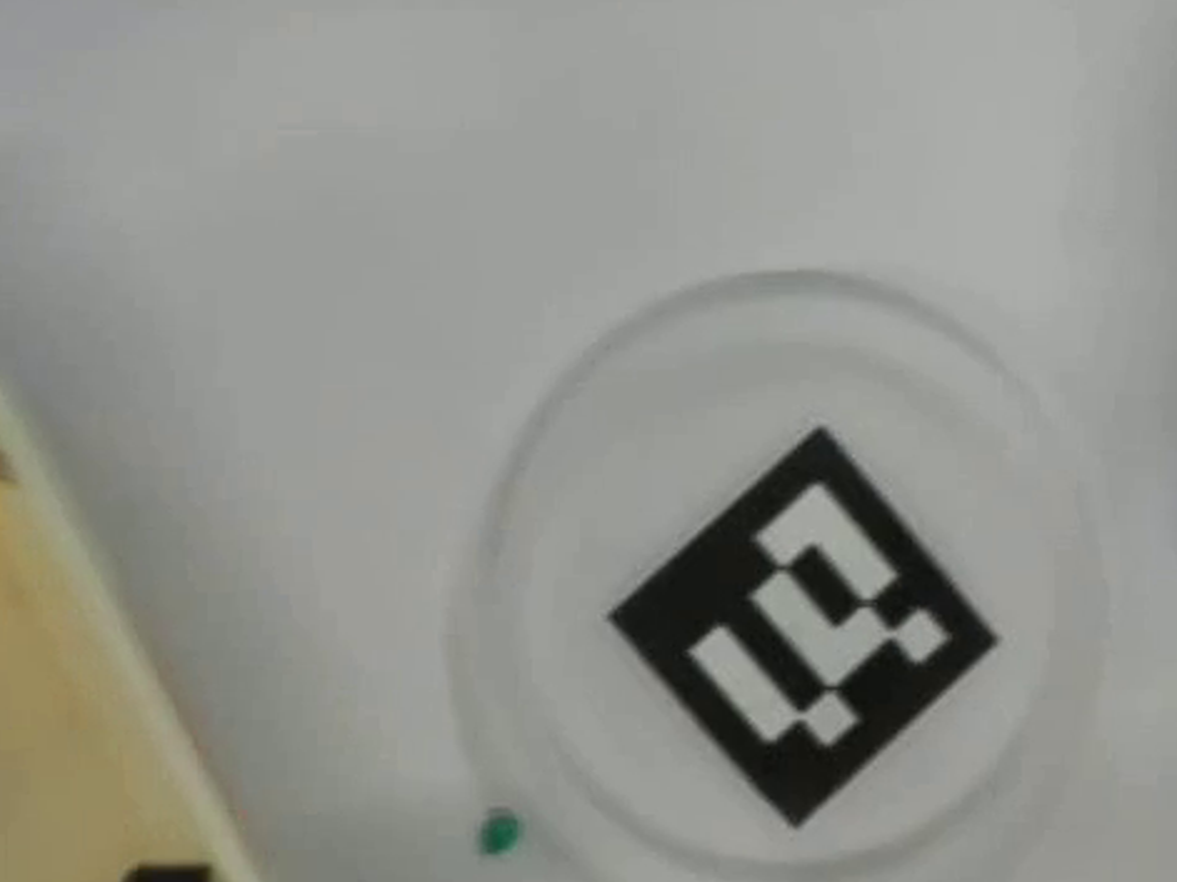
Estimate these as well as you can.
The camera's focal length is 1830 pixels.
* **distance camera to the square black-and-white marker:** 35.5cm.
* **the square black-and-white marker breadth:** 5.5cm.
